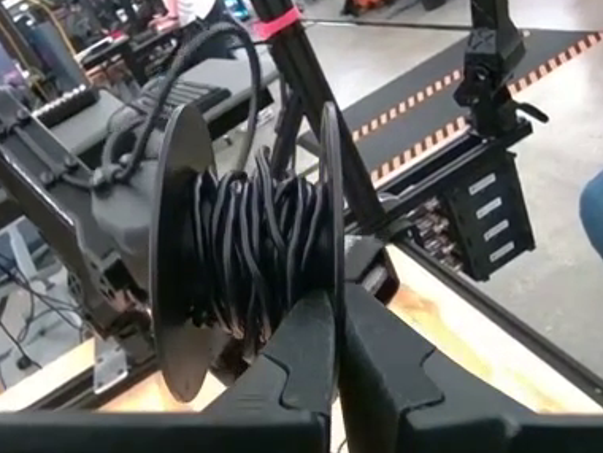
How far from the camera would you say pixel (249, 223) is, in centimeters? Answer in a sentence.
The camera is separated from pixel (249, 223) by 12.1 centimeters.
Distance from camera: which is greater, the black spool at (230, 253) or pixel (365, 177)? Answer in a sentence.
Given the black spool at (230, 253) and pixel (365, 177), the farther one from the lens is pixel (365, 177).
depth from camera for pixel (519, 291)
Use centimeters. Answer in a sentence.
Looking through the camera, pixel (519, 291) is about 151.5 centimeters away.
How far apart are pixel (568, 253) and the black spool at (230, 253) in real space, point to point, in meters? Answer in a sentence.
The direct distance between pixel (568, 253) and the black spool at (230, 253) works out to 1.650 meters.
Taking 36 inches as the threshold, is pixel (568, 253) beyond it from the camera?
yes
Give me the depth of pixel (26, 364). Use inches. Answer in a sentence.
Pixel (26, 364) lies at roughly 88.6 inches from the camera.
